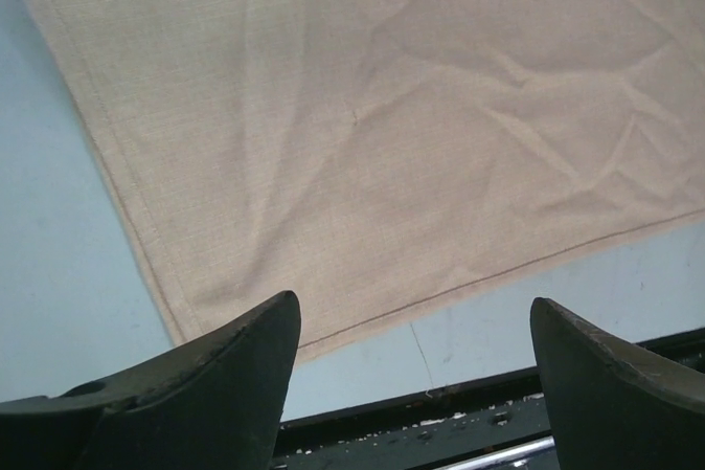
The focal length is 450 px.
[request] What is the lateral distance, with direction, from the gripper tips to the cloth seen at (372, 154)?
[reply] left by 2.5 centimetres
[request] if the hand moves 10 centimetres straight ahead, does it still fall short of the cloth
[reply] yes
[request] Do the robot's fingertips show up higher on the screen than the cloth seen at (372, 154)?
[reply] no
